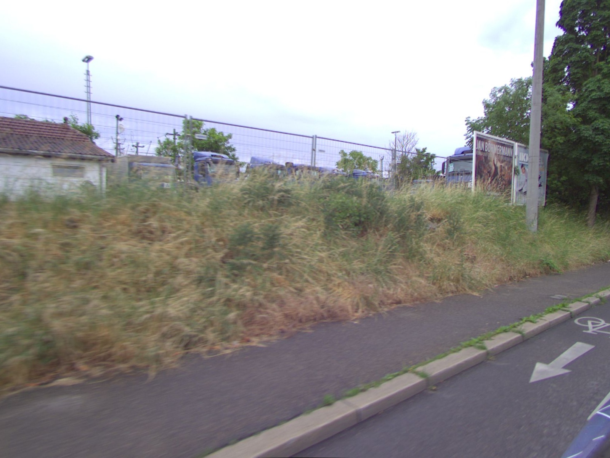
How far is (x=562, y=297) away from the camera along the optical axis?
7.30m

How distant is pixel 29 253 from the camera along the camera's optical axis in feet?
14.7

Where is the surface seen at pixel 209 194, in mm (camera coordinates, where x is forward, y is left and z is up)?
(6805, 1726, 602)

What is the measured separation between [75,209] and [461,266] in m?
6.95

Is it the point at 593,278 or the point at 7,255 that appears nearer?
the point at 7,255

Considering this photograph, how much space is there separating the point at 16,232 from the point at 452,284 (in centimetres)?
712

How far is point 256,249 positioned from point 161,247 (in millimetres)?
1406

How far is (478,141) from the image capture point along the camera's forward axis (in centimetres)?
1495

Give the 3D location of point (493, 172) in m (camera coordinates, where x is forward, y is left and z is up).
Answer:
(16.00, -8.00, 2.29)

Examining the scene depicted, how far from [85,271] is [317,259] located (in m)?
3.50

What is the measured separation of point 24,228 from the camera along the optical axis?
4778 mm

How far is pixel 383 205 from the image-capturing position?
29.8 feet

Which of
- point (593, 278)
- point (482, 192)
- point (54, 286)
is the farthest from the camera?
point (482, 192)

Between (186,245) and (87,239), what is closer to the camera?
(87,239)

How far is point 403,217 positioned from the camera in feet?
27.7

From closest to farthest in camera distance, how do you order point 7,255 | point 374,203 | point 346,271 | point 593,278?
1. point 7,255
2. point 346,271
3. point 374,203
4. point 593,278

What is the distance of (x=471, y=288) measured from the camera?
7.57 meters

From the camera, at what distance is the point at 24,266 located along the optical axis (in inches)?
170

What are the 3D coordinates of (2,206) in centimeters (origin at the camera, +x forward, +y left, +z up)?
(530, 423, 30)

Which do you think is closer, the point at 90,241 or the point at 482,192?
the point at 90,241

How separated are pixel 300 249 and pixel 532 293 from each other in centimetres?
483

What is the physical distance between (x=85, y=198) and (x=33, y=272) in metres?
2.11

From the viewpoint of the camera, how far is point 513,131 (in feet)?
58.3
